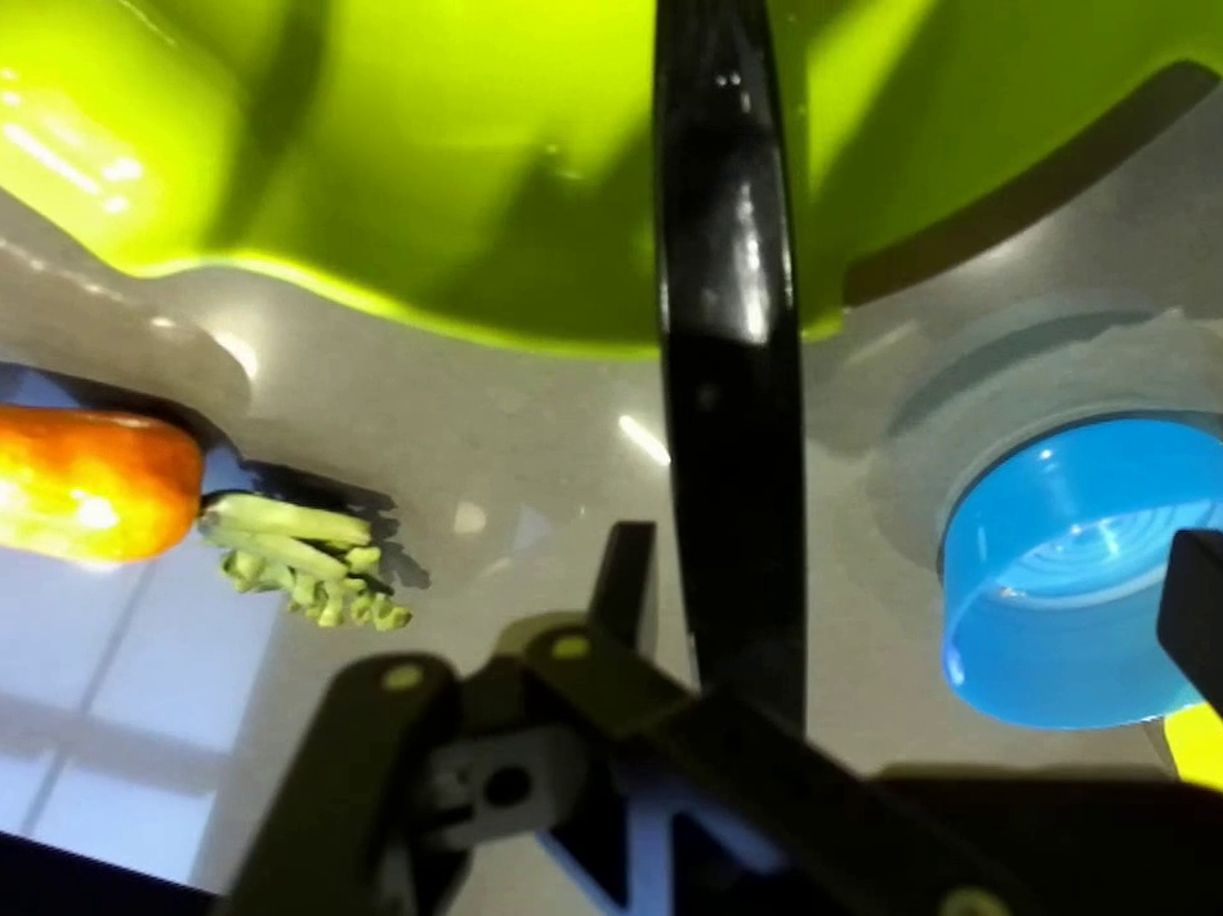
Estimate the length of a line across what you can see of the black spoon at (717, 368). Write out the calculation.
Real size ~ 1.8 cm
Opposite edges: (663, 372), (801, 363)
Size in pixels = sqrt((801 - 663)**2 + (372 - 363)**2) = 138 px
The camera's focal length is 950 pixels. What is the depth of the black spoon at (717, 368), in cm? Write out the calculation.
Distance from the camera = focal length * real size / size in pixels = 950 * 1.8 / 138 = 12.4 cm
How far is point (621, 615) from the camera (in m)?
0.126
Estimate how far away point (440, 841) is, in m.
0.111
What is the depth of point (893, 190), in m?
0.156
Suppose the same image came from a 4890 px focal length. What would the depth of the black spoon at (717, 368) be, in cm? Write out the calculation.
Distance from the camera = focal length * real size / size in pixels = 4890 * 1.8 / 138 = 63.8 cm
